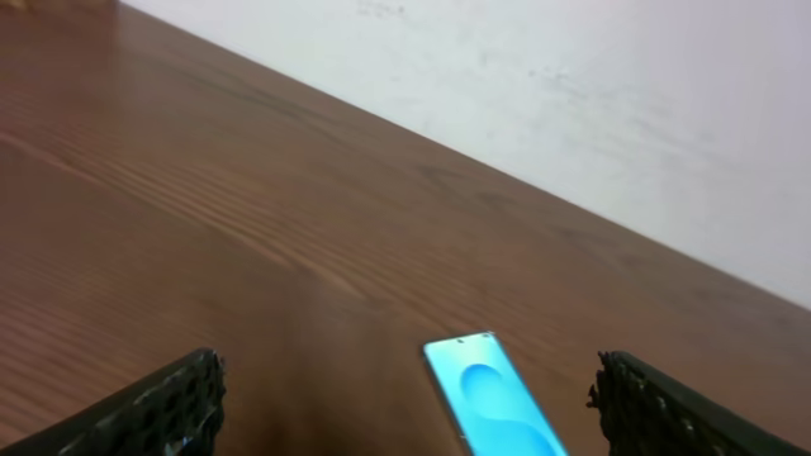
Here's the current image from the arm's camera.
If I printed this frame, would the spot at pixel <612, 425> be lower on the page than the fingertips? yes
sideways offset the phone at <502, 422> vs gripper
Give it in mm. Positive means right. 62
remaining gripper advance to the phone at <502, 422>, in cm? 11.7
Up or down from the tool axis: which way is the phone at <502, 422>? down
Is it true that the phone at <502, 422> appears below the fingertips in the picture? yes
